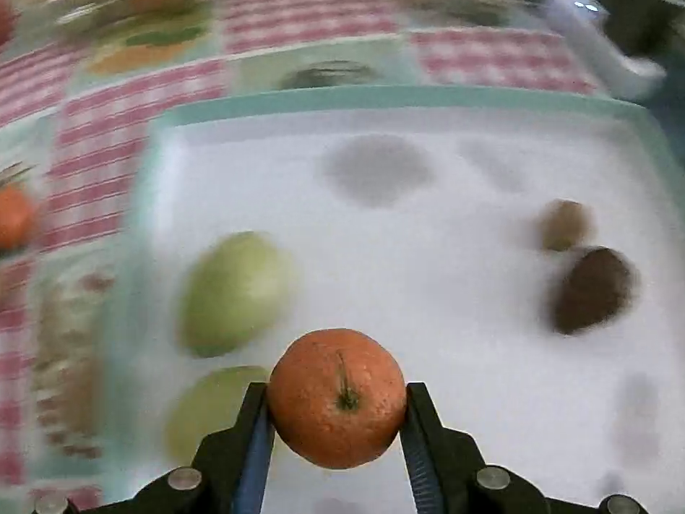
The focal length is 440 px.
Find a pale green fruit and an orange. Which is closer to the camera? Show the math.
Pale green fruit: pixel (235, 296), depth ≈ 15.7 cm
Orange: pixel (7, 217), depth ≈ 19.0 cm
Depths: 15.7 < 19.0
Closer to the camera: pale green fruit
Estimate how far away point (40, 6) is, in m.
0.254
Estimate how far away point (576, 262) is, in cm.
17.6
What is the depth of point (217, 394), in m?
0.142
